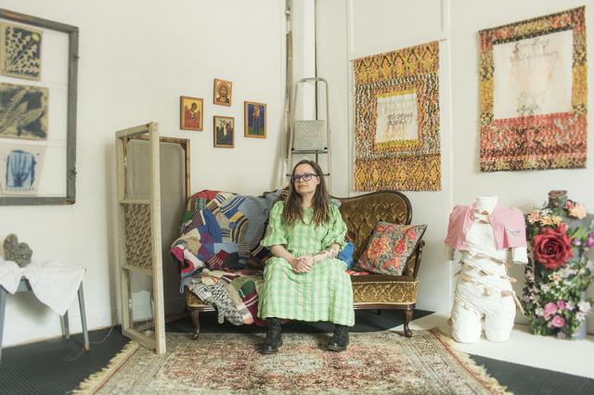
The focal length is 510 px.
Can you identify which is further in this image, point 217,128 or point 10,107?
point 217,128

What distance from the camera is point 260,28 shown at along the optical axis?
15.3ft

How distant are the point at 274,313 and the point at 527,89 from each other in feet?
7.74

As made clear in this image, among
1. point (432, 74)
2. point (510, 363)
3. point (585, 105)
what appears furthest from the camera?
point (432, 74)

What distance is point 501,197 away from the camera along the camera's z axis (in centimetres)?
373

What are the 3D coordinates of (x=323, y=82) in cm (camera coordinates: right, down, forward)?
(25, -109, 484)

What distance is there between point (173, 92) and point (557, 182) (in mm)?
2906

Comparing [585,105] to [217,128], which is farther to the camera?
[217,128]

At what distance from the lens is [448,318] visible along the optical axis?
381 centimetres

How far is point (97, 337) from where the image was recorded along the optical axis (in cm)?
335

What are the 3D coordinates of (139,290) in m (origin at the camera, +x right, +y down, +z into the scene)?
(-1.10, 0.65, 3.54)

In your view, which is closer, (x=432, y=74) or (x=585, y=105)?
(x=585, y=105)

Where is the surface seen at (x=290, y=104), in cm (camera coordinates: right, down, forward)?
(-7, -89, 483)

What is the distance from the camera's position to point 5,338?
3133 millimetres

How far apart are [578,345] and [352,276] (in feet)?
4.73

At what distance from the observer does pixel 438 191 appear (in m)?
4.07

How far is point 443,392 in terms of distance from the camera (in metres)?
2.42

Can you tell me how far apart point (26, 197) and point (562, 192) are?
11.3 ft

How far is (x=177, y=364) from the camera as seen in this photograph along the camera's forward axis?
9.25ft

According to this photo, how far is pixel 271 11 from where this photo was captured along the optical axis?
473cm

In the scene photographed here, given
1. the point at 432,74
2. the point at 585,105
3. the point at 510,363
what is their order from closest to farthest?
the point at 510,363 < the point at 585,105 < the point at 432,74

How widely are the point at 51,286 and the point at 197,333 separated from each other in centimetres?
93

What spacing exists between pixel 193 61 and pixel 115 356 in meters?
2.36
